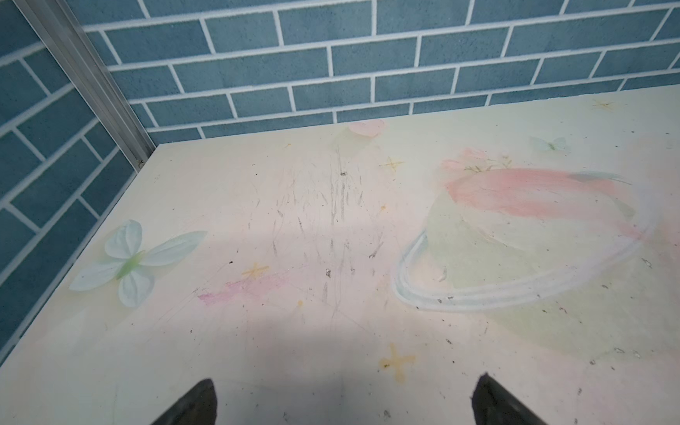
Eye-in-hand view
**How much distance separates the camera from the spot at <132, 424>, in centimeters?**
15 cm.

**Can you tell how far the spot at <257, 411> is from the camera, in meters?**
0.15 m.

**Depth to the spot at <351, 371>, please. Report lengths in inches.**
6 in.

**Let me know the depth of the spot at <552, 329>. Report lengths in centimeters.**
17 cm.

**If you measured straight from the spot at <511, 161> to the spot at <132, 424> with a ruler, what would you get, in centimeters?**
41 cm.

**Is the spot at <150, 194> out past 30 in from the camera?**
No.

